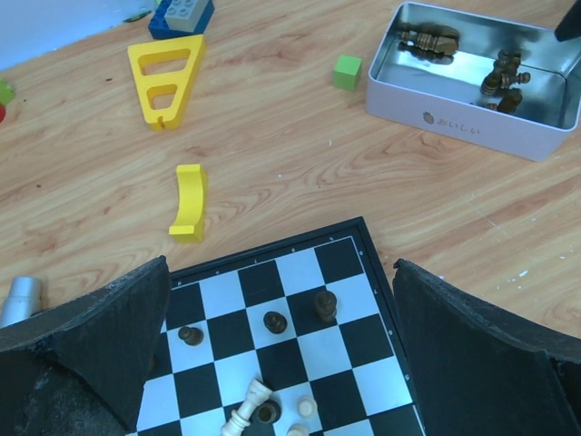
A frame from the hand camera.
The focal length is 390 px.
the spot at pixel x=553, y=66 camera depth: 41.3 cm
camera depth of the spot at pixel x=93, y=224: 40.6 cm
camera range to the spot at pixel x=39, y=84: 49.4 cm
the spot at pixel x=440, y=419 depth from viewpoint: 10.6 cm
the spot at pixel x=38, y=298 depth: 36.8 cm
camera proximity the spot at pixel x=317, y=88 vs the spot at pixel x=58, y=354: the spot at pixel x=58, y=354
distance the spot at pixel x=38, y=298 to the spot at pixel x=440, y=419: 38.5 cm
